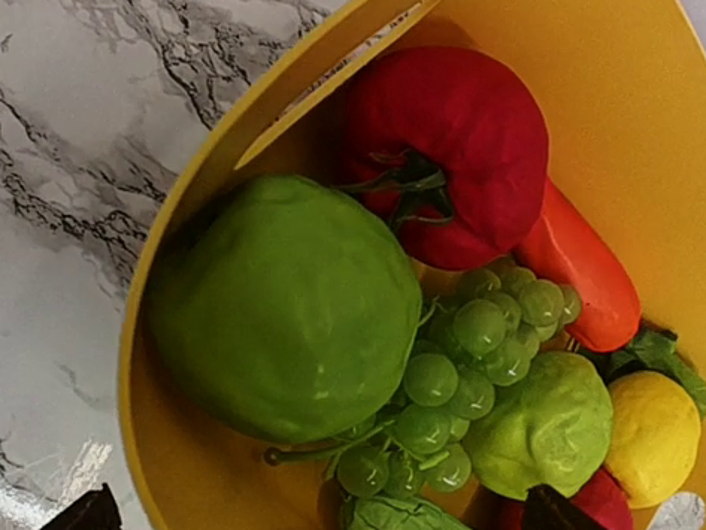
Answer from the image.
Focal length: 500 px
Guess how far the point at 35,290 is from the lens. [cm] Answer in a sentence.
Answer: The distance from the camera to the point at 35,290 is 15.0 cm.
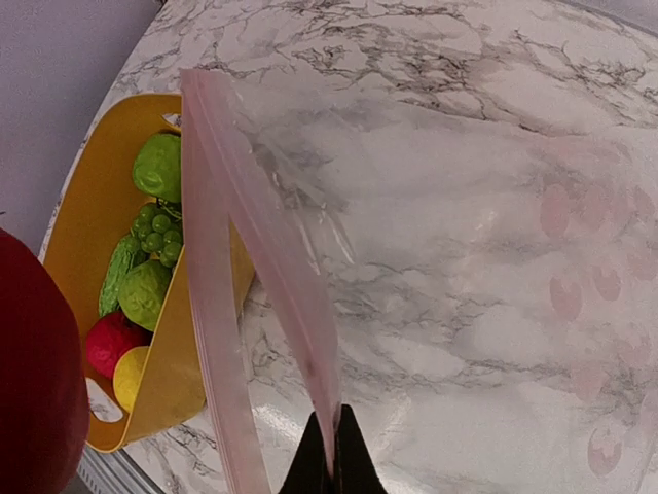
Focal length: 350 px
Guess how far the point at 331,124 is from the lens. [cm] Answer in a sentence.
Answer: The distance from the camera to the point at 331,124 is 33.9 cm.
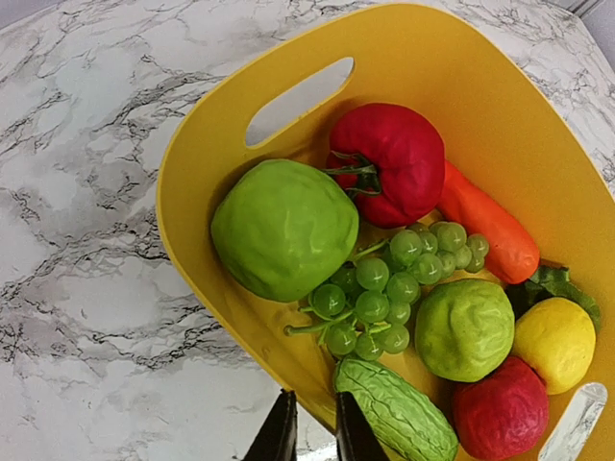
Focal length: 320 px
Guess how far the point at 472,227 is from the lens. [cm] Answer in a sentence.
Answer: The distance from the camera to the point at 472,227 is 20.8 cm.
